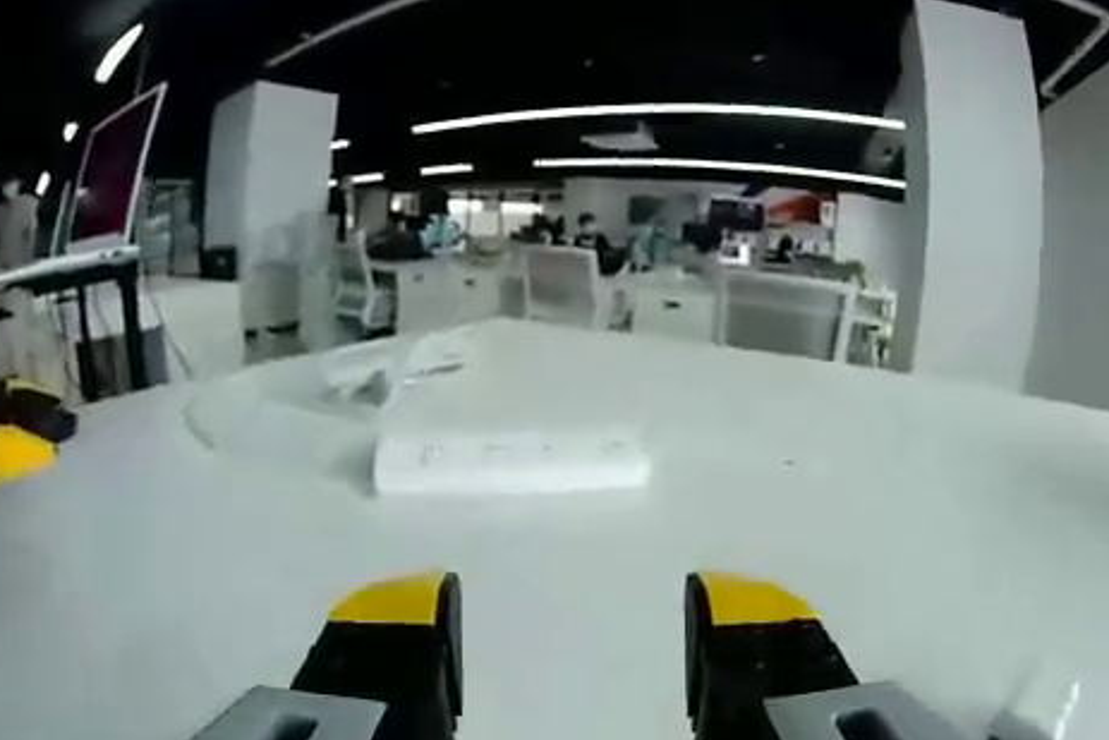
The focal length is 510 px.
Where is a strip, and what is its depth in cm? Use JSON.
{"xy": [513, 458], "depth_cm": 36.4}
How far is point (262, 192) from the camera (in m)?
3.656
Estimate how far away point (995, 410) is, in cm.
64.9
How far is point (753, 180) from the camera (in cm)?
457.9
